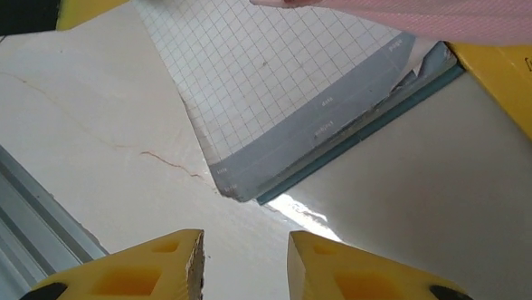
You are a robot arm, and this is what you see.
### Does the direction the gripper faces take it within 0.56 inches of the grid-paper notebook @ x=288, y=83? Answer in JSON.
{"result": false}

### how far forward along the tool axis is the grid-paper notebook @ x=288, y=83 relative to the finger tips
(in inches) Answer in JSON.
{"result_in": 2.6}

